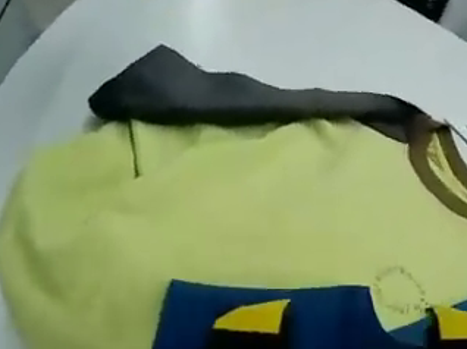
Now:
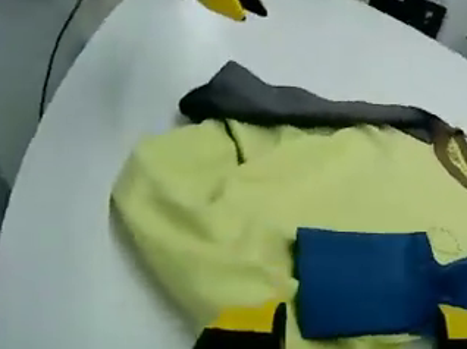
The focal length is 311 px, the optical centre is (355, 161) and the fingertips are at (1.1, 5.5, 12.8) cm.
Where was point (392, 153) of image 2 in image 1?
[349, 158]
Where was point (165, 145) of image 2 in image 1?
[51, 160]
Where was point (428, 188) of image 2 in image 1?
[391, 207]
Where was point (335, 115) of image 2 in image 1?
[273, 108]
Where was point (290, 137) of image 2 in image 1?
[208, 141]
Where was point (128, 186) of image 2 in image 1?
[5, 221]
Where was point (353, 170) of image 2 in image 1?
[286, 185]
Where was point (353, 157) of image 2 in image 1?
[289, 166]
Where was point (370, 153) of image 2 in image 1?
[317, 159]
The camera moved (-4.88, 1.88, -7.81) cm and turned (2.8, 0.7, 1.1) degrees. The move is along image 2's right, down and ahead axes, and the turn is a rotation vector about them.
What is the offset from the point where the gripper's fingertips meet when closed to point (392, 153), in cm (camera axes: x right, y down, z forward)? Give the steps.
Match in image 1: (349, 158)
Lens distortion: small
With the camera's turn undone = (349, 158) rotated by (-2.8, -0.7, -1.1) degrees = (345, 173)
Parallax in x = 345 - 392 = -47 px
Pixels from centre = 345 - 355 = -10 px
Depth = (focal length * move right - pixels from centre * move ahead) / parallax = (311 * (-4.88) - (-10) * (-7.81)) / (-47) = (-1517.68 - 78.1) / (-47) = -1595.78 / (-47) = 34.0 cm
Right of the camera = (x - centre x) * depth / focal length = (392 - 355) * 34.0 / 311 = 4.0 cm
Down from the camera = (y - centre y) * depth / focal length = (153 - 161) * 34.0 / 311 = -0.9 cm
From the fingertips = (right, down, depth) - fingertips = (4.0, -0.9, 34.0) - (1.1, 5.5, 12.8) = (2.9, -6.4, 21.2) cm
Would closing now pinch that exact spot? no
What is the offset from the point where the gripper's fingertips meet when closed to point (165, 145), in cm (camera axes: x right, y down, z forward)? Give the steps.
Match in image 1: (51, 160)
Lens distortion: too large to triangulate
Depth by eye ≈ 20.2 cm
Right of the camera ≈ -14.3 cm
Down from the camera ≈ -1.2 cm
From the fingertips = (right, down, depth) - fingertips = (-14.3, -1.2, 20.2) - (1.1, 5.5, 12.8) = (-15.4, -6.7, 7.4) cm
Would closing now pinch that exact spot? no
